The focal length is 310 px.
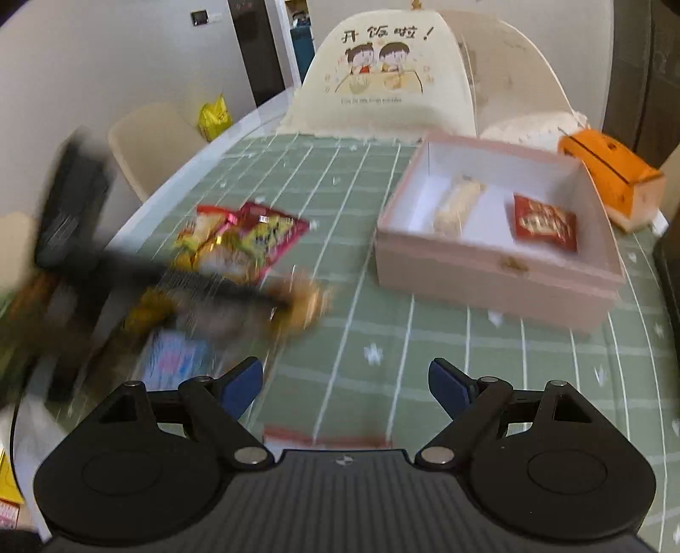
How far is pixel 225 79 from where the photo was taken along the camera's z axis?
2.285 m

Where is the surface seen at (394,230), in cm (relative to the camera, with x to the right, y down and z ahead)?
(3.5, -3.9, 21.6)

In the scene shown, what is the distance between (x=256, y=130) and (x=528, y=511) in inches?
27.98

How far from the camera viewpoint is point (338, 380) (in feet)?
0.708

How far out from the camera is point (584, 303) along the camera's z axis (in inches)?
7.06

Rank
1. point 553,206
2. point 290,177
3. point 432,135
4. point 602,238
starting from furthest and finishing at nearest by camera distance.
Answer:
point 290,177
point 432,135
point 553,206
point 602,238

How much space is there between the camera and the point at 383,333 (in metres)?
0.236

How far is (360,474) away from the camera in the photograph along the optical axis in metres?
0.051

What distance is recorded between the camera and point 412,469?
52 mm

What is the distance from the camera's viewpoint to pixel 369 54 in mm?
437

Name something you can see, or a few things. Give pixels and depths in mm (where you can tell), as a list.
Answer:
- pale packet (457,204): 305 mm
- red packet (545,222): 274 mm
- brown pastry packet (303,304)
- pink-and-blue packet (174,357): 228 mm
- orange bread-shaped holder (612,183)
- pink box (501,272): 198 mm

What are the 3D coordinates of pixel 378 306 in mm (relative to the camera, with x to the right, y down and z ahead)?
(28, 16, 253)

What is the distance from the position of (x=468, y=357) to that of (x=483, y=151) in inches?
9.23

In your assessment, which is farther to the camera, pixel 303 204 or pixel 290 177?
pixel 290 177

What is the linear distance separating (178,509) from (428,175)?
0.368 metres

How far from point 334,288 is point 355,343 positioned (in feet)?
0.192

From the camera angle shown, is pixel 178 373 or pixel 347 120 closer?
pixel 178 373

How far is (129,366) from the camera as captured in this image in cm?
24.1
